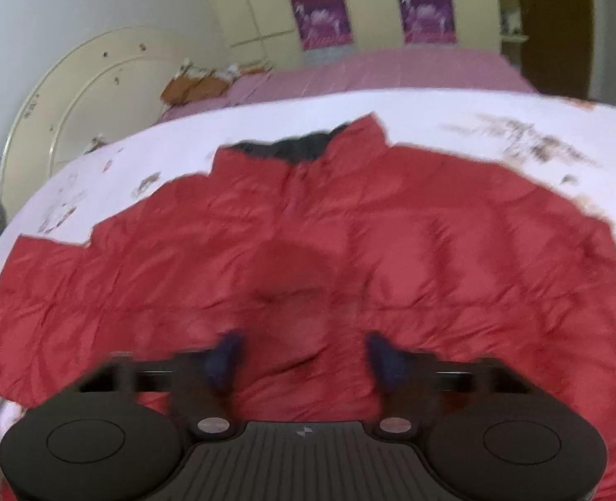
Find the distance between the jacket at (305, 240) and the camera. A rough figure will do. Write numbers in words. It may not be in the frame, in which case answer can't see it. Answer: Two hundred sixteen millimetres.
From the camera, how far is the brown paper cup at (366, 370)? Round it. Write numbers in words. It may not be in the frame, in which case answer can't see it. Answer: can't see it
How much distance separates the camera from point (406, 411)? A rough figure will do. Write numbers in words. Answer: Sixty-two millimetres.
